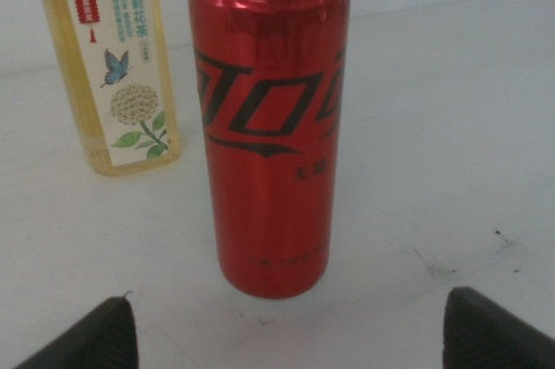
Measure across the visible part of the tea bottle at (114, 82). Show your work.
Real size ~ 5.9 cm
Opposite edges: (67, 90), (168, 75)
Size in the image = sqrt((168 - 67)**2 + (90 - 75)**2) = 102 px
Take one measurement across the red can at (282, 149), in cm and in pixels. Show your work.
Real size ~ 5.3 cm
Opposite edges: (206, 149), (336, 149)
Size in the image = 336 - 206 = 130 px
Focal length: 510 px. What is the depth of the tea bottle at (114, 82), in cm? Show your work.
Distance = focal length * real size / size in the image = 510 * 5.9 / 102 = 29.5 cm
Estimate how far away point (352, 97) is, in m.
0.413
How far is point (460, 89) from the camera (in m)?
0.419
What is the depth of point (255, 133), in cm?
18.4
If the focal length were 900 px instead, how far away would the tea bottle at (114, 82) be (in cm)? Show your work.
Distance = focal length * real size / size in the image = 900 * 5.9 / 102 = 52.1 cm
